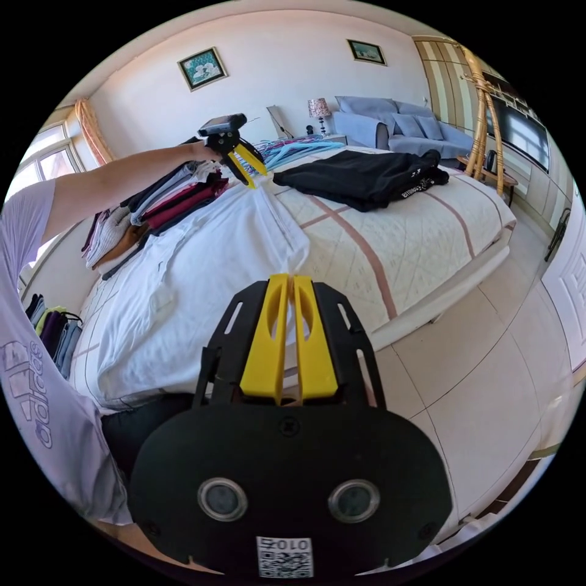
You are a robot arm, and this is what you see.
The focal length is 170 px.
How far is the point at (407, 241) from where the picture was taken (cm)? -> Estimated at 20.3 cm.
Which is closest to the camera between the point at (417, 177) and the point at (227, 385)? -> The point at (227, 385) is the nearer one.
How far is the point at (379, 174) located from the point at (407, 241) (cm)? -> The distance is about 15.1 cm.
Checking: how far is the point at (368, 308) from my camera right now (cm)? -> Roughly 21.4 cm.
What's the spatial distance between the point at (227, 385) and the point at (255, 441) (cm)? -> The distance is about 2.6 cm.
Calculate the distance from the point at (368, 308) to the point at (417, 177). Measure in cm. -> That's roughly 26.3 cm.
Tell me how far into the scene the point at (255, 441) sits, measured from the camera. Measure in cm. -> 4.1 cm, roughly.
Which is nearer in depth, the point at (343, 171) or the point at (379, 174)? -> The closer one is the point at (379, 174).
